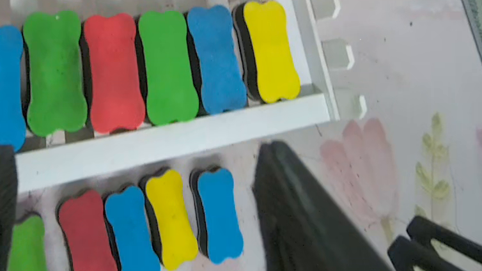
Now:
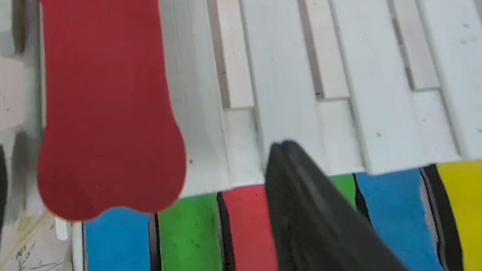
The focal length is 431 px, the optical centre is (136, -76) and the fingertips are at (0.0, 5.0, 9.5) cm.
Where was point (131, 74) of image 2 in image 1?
out of view
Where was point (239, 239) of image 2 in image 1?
[97, 68]
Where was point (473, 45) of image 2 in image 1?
out of view
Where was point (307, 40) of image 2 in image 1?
out of view
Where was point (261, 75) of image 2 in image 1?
out of view
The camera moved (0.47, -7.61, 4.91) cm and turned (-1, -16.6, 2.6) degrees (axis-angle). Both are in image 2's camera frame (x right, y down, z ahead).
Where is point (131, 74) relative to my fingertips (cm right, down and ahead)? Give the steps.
Same point in image 1: out of view, so can't triangulate
Depth: about 11.5 cm
Right of the camera: about -0.1 cm
Down from the camera: about 3.8 cm
From the fingertips = (right, down, depth) - fingertips = (-0.1, 3.8, 11.5) - (0.0, 5.0, 9.5) = (-0.1, -1.2, 2.0) cm
If I closed now, would that point be between the fingertips? no
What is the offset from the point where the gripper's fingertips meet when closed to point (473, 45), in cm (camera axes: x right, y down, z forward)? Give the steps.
Same point in image 1: out of view, so can't triangulate
Depth: about 14.3 cm
Right of the camera: about 11.2 cm
Down from the camera: about 3.8 cm
From the fingertips = (right, down, depth) - fingertips = (11.2, 3.8, 14.3) - (0.0, 5.0, 9.5) = (11.2, -1.2, 4.8) cm
If I closed now, would that point be between the fingertips? no
